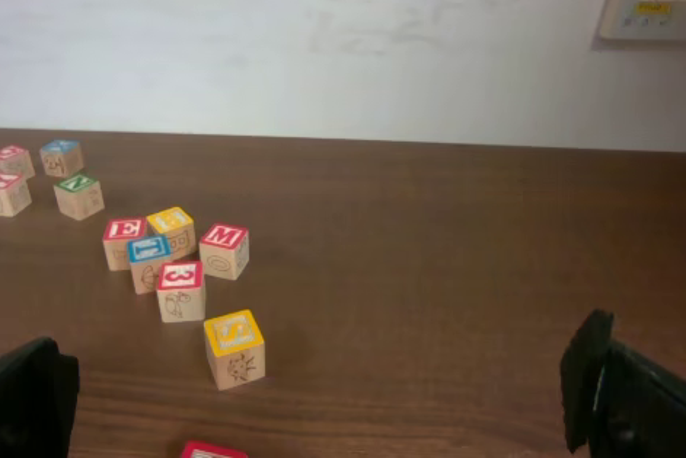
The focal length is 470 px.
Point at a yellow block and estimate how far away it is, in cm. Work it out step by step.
Pixel: (232, 331)
Endpoints: (210, 339), (256, 326)
Span in the image = sqrt((256 - 210)^2 + (339 - 326)^2) = 48 px
Actual span: about 2.9 cm
Distance = focal length * actual span / span in the image = 470 * 2.9 / 48 = 28.4 cm
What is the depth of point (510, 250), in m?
0.422
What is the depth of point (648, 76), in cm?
57.7
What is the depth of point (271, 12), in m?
0.555
